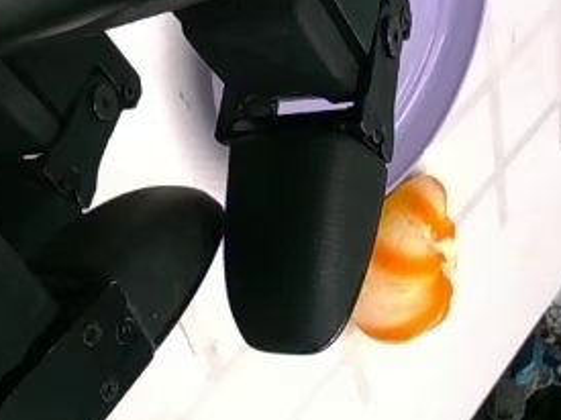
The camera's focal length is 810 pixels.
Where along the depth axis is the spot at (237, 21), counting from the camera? ~12.8 cm
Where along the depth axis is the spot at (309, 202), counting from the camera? ~13.4 cm
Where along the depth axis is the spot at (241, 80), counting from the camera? ~13.8 cm
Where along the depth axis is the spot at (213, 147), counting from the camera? ~35.7 cm
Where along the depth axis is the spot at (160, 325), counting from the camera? ~11.9 cm
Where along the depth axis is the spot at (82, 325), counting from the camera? ~10.3 cm
